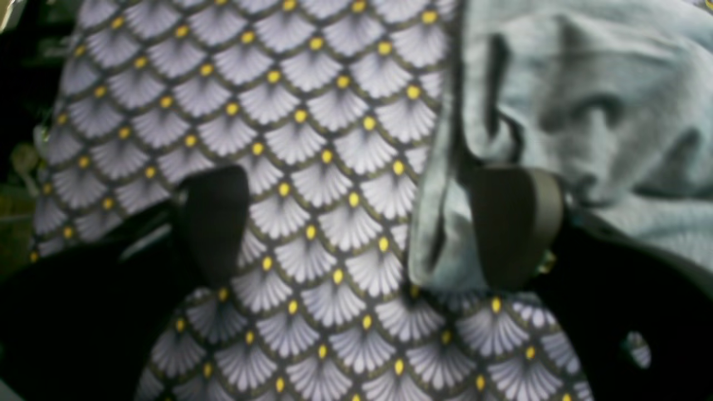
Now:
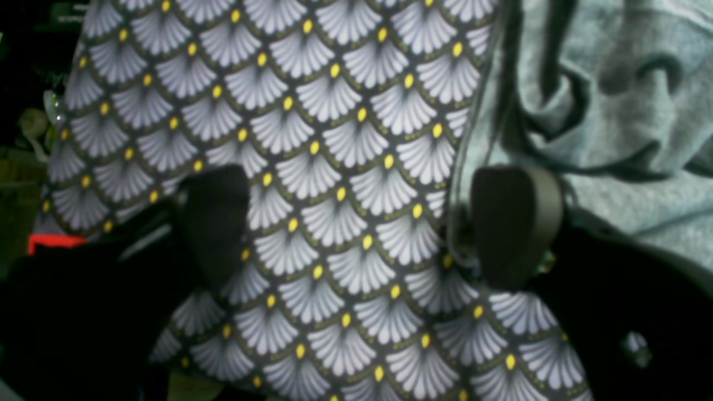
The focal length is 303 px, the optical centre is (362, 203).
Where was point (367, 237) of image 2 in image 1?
[338, 272]
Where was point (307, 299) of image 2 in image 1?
[283, 334]
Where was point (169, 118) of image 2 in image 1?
[145, 167]
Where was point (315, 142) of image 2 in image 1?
[284, 184]
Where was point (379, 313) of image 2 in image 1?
[352, 343]
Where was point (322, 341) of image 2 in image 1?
[300, 374]
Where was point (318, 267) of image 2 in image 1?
[293, 303]
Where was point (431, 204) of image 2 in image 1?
[396, 237]
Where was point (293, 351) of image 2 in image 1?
[273, 385]
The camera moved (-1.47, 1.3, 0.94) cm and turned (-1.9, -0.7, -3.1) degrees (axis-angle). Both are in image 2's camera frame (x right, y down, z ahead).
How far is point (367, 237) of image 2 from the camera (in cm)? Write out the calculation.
In image 1: (338, 272)
Lens distortion: small
Without the rotation = (338, 272) rotated by (1.9, 0.7, 3.1) degrees = (338, 260)
Parallax in x = 338 − 367 = -29 px
Pixels from centre = 338 − 362 = -24 px
Depth = (focal length × move right − pixels from centre × move ahead) ÷ parallax = (303 × (-1.47) − (-24) × 0.94) ÷ (-29) = (-445.41 − (-22.56)) ÷ (-29) = -422.85 ÷ (-29) = 14.6 cm
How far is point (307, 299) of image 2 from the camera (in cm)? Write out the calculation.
In image 1: (283, 334)
Lens distortion: small
Without the rotation = (283, 334) rotated by (1.9, 0.7, 3.1) degrees = (281, 318)
Parallax in x = 281 − 307 = -26 px
Pixels from centre = 281 − 362 = -81 px
Depth = (focal length × move right − pixels from centre × move ahead) ÷ parallax = (303 × (-1.47) − (-81) × 0.94) ÷ (-26) = (-445.41 − (-76.14)) ÷ (-26) = -369.27 ÷ (-26) = 14.2 cm
